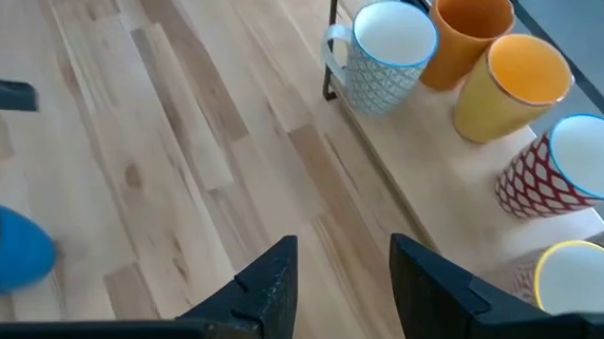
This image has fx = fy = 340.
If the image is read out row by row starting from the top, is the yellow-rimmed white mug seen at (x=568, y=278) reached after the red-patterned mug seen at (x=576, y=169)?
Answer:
yes
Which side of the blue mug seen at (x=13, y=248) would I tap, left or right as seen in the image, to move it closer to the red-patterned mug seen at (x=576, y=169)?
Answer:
left
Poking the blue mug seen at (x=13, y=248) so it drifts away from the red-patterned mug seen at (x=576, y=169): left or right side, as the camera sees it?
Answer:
right
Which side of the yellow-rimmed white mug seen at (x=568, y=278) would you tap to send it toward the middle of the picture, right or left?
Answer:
right
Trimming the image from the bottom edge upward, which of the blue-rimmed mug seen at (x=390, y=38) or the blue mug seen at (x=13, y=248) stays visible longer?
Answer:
the blue-rimmed mug
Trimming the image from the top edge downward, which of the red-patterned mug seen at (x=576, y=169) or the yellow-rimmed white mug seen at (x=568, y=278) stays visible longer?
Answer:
the yellow-rimmed white mug
